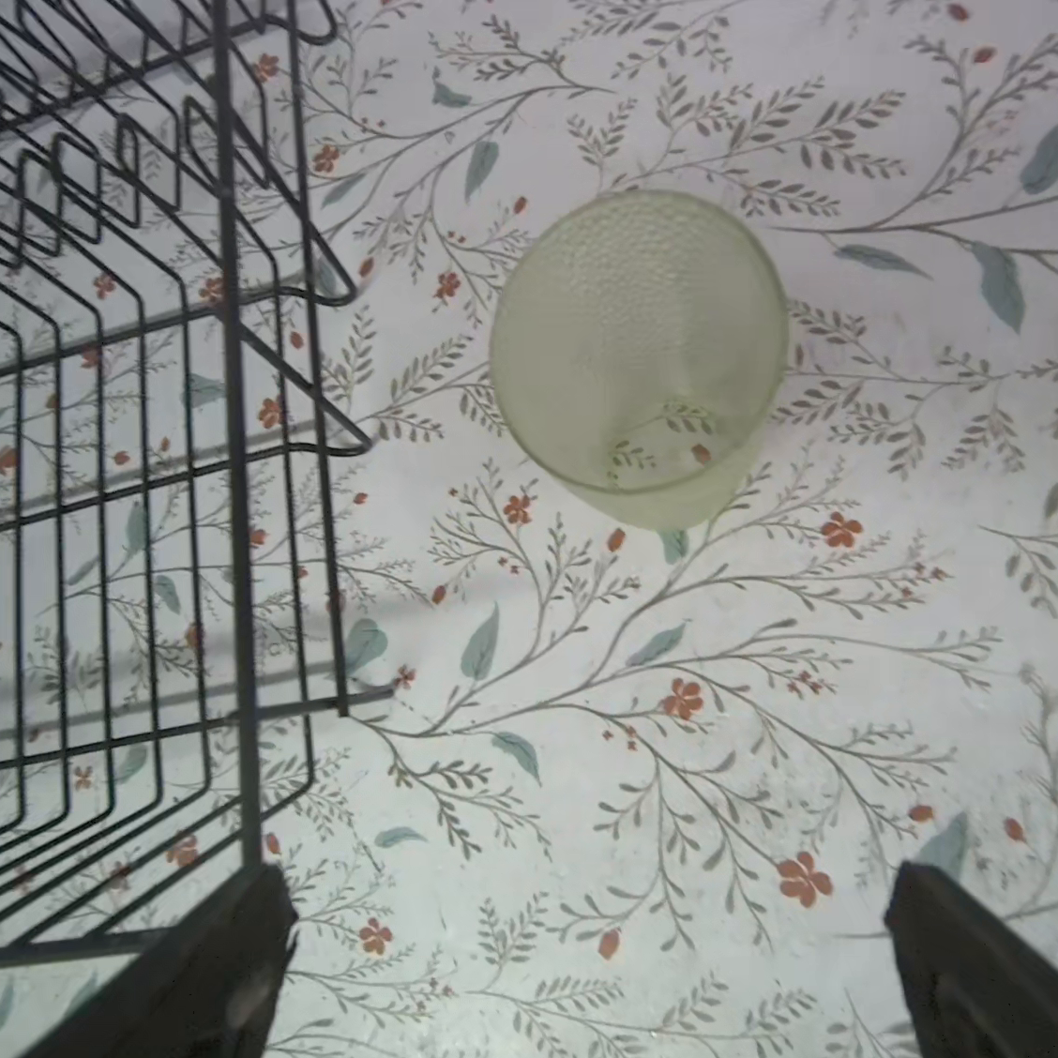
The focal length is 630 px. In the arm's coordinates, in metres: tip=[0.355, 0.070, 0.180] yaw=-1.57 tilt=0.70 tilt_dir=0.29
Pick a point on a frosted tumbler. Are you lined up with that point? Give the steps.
Frosted tumbler: pixel (614, 282)
Spot straight below the gripper: (682, 759)
Gap right in the image ~ -0.010 m
Gap up in the image ~ 0.148 m
Image right, in the arm's axes = (cos(yaw), sin(yaw)) = (cos(-1.57), sin(-1.57)) = (0.001, -1.000)
Image up, in the arm's axes = (-sin(yaw), cos(yaw)) = (1.000, 0.001)
Move = gap right * image right + gap up * image up = -0.010 * (0.001, -1.000) + 0.148 * (1.000, 0.001) = (0.148, 0.010) m
Goal = tip + move = (0.355, 0.070) + (0.148, 0.010) = (0.503, 0.080) m
Length of the move = sqrt(0.148**2 + 0.010**2) = 0.148 m
Lined up (within 0.02 m)? 0.148 >= 0.02, so no
